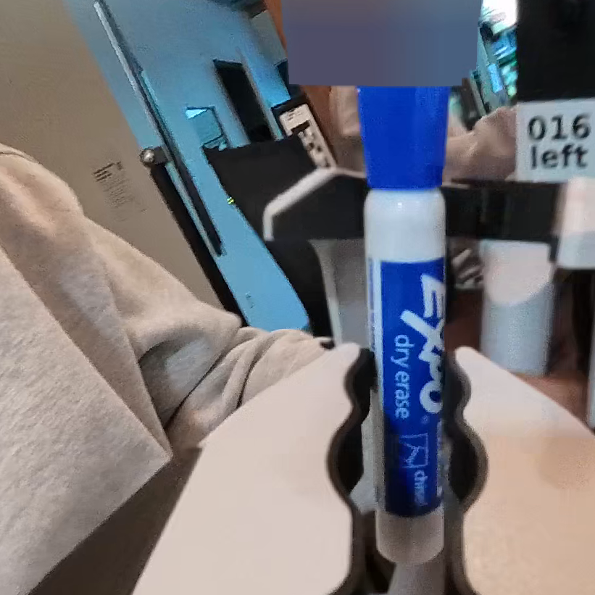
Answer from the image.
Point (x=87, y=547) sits 0.08 m from the camera.
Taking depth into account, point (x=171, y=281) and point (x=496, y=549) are 0.38 m apart.
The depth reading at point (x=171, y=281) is 0.43 m.
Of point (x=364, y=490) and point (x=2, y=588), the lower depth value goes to point (x=2, y=588).
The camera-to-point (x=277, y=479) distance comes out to 0.09 m.
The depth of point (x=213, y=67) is 5.35 m.
